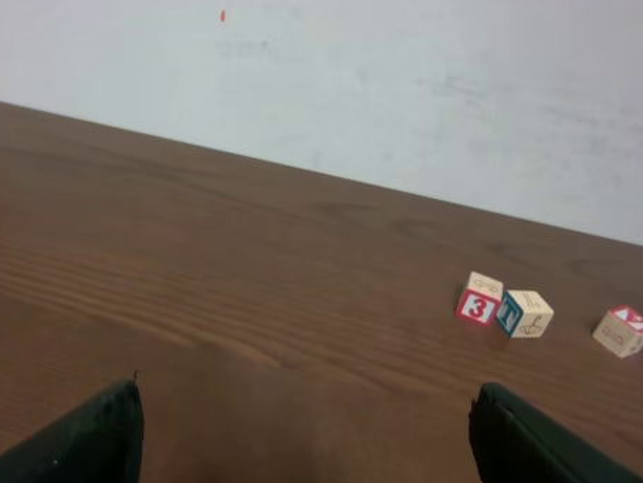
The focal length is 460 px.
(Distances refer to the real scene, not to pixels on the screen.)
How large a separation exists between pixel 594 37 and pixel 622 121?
4.14 inches

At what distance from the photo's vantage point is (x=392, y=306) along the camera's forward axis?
404 millimetres

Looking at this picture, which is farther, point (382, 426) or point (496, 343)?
point (496, 343)

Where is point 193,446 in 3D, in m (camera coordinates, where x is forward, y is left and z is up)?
(0.257, 0.072, -0.116)

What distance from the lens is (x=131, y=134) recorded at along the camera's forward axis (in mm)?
610

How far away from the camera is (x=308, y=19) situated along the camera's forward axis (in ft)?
1.728

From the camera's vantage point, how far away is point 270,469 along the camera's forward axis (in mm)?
254

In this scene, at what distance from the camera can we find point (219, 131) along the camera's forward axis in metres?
0.606

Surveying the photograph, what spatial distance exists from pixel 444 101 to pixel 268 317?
1.157 ft

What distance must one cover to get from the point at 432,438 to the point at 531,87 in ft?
1.389

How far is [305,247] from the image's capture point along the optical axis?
0.456 m

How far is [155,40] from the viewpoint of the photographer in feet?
1.834

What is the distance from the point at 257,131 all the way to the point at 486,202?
1.028 ft

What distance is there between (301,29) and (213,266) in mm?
307

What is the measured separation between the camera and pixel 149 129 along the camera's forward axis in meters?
0.618

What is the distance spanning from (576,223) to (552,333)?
0.257 metres

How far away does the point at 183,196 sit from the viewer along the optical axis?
496 mm

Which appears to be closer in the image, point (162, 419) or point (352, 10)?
point (162, 419)

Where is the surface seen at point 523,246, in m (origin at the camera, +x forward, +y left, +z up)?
(0.548, -0.237, -0.006)

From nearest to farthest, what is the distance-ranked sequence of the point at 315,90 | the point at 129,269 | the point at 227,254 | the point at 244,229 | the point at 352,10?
the point at 129,269
the point at 227,254
the point at 244,229
the point at 352,10
the point at 315,90

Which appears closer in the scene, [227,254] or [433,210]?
[227,254]

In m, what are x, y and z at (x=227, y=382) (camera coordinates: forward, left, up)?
(0.299, 0.061, -0.092)

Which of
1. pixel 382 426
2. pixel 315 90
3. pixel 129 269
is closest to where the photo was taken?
pixel 382 426
